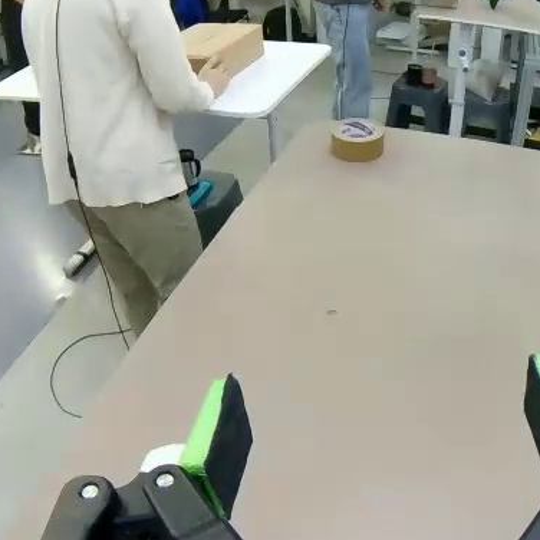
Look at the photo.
> The tape roll would end up on which side, left or right, if the picture were turned through 180°?
Left
> Would a small pan to the right move the tape roll closer to the edge of the picture?
No
